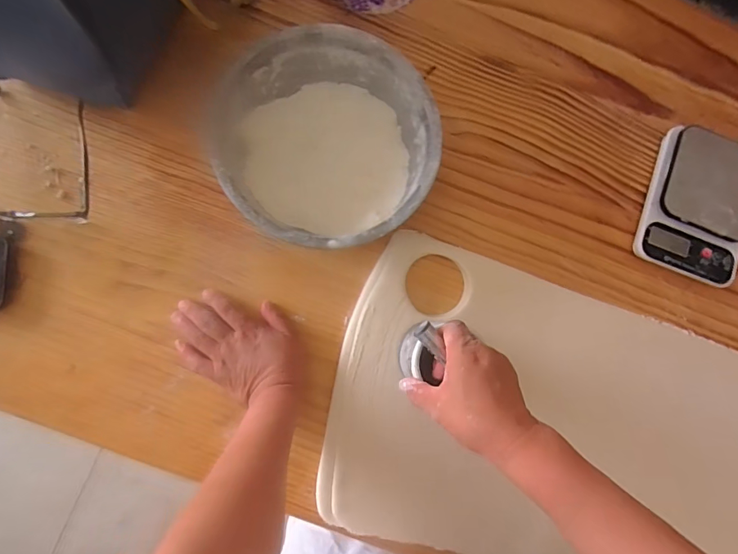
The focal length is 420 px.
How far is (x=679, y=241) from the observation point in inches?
21.00

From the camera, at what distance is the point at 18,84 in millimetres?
459

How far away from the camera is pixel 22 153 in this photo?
463 millimetres

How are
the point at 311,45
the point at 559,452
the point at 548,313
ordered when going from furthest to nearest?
the point at 548,313 > the point at 311,45 > the point at 559,452

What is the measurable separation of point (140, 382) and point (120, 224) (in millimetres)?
178

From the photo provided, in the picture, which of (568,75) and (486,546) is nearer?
(486,546)

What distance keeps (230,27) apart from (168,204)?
222 mm

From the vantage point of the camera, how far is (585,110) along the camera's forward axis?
54.4cm

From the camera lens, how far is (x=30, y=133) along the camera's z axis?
461mm

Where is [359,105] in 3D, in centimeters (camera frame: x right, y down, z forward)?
(-1.2, -21.0, 50.9)

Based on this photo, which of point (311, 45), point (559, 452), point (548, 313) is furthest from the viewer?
point (548, 313)

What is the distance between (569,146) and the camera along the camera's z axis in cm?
54.2

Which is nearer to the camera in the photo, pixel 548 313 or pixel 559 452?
pixel 559 452

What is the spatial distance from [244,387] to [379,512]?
0.21 metres

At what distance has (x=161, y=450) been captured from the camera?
461 millimetres

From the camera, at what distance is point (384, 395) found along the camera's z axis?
47.2 cm

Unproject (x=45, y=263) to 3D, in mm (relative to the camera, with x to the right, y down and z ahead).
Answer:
(-358, -15, 461)

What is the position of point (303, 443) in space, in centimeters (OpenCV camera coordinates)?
(-7.5, 19.2, 47.9)

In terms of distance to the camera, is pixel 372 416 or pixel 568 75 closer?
pixel 372 416

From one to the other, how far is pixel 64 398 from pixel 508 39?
681 mm

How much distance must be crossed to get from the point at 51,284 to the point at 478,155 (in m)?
0.52

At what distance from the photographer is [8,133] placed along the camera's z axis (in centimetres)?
46.2

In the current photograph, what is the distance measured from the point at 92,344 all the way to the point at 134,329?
4.7 centimetres
